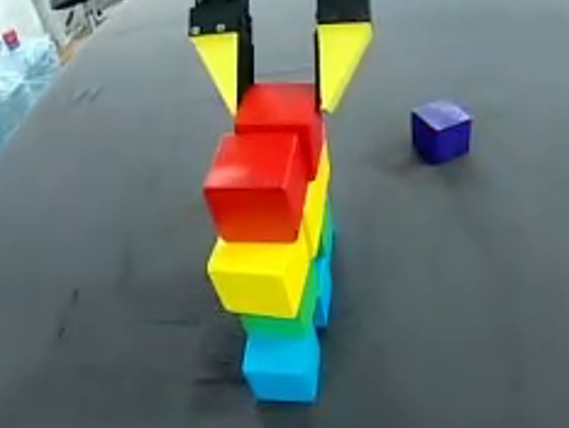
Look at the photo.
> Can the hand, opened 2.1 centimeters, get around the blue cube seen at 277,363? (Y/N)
N
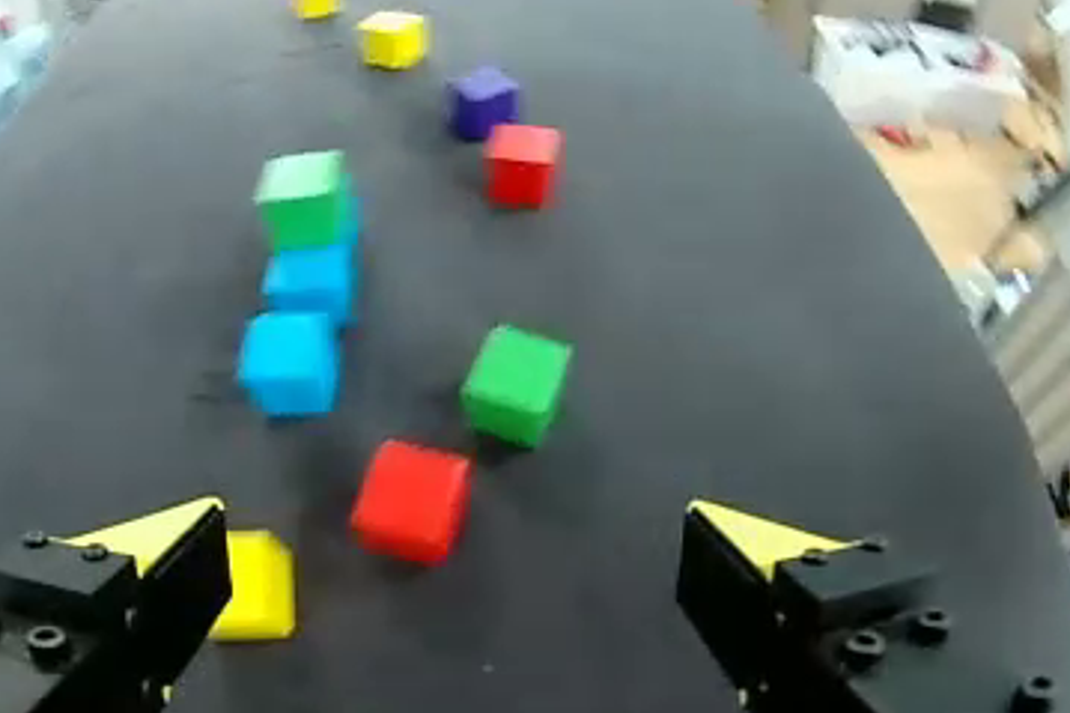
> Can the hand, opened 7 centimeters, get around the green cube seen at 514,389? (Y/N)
Y
